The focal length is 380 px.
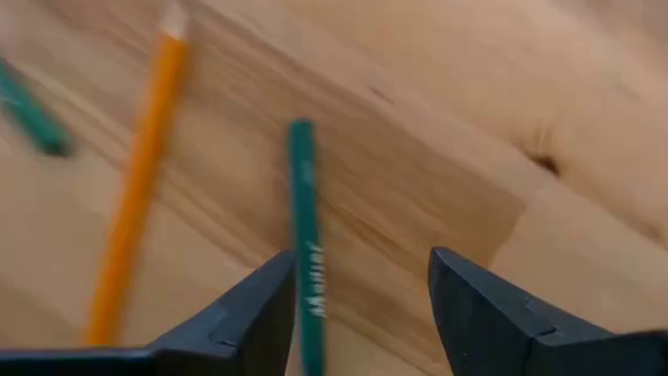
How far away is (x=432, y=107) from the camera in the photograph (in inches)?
5.00

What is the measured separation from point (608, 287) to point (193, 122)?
0.485 feet

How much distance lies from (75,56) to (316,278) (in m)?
0.105

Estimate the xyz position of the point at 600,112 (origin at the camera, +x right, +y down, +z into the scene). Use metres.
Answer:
(0.087, -0.025, 0.128)

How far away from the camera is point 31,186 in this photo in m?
0.122

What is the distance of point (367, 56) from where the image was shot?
12.6 cm

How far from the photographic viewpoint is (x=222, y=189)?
0.125 meters

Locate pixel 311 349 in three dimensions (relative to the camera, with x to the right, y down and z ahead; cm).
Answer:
(-0.7, 5.1, 12.0)

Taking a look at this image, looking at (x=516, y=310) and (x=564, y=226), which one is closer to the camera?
(x=516, y=310)

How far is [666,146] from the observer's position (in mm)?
129

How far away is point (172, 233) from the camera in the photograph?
0.404 ft

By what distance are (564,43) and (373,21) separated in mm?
63

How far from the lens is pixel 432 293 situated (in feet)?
0.327

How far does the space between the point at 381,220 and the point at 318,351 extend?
1.83 inches

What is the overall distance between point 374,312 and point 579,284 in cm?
6.9

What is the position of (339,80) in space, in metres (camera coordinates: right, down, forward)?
(0.002, -0.035, 0.126)

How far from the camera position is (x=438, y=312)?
0.314ft

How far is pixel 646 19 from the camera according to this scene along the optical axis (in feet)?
0.421

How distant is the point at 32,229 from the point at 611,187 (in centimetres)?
19.2
